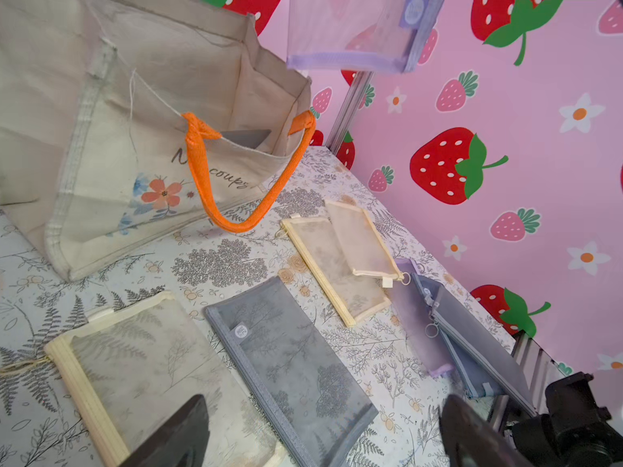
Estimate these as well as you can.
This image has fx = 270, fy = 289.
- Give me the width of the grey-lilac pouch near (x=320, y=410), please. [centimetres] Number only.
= 11.8
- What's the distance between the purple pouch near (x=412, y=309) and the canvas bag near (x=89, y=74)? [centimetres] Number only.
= 49.4
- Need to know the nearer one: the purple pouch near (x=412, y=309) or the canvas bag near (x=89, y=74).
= canvas bag
